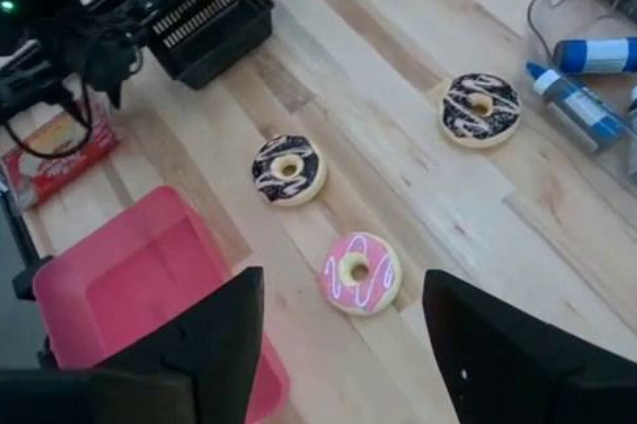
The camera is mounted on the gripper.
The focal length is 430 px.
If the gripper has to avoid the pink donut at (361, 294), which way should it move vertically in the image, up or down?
Up.
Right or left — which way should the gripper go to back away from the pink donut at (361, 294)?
Left.
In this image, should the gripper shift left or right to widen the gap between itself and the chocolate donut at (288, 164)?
Right.
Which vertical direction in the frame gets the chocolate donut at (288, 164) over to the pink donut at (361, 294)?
Down.
